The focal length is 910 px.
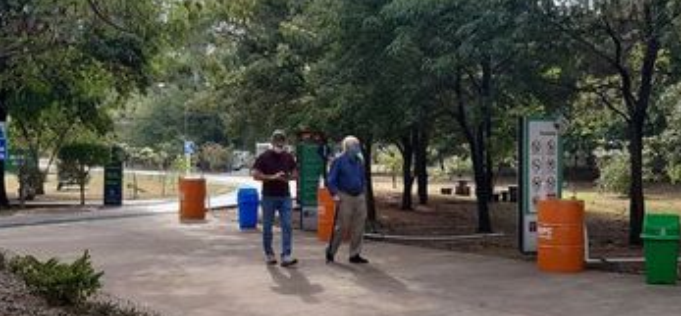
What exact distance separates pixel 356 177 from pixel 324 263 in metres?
1.23

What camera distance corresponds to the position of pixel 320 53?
2130 centimetres

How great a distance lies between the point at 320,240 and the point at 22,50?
18.6 ft

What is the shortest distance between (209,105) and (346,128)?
336 inches

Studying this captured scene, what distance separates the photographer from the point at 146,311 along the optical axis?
805 centimetres

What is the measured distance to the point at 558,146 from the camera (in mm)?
12702

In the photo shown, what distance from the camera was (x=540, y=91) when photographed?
16.1 metres

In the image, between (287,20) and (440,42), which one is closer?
(440,42)

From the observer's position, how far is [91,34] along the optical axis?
15.8 meters

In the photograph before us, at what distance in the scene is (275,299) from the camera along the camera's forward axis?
29.9ft

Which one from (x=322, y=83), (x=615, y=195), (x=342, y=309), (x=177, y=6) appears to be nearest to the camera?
(x=342, y=309)

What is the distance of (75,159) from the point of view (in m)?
30.7

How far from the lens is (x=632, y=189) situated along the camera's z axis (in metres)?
14.4

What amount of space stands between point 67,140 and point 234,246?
20.6 meters

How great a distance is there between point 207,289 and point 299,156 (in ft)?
27.8

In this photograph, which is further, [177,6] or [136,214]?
[136,214]

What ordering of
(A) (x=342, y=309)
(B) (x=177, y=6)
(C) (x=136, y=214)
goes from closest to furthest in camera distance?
(A) (x=342, y=309)
(B) (x=177, y=6)
(C) (x=136, y=214)

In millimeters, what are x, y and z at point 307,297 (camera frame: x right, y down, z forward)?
(-339, 1419, 9224)

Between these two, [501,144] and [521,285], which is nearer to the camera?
[521,285]

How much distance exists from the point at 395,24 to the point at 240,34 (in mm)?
9825

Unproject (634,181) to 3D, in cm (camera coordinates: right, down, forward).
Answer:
(464, 37, 1420)

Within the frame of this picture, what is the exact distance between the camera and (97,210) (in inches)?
1003

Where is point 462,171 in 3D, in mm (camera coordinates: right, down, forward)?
(7203, 817, 53643)
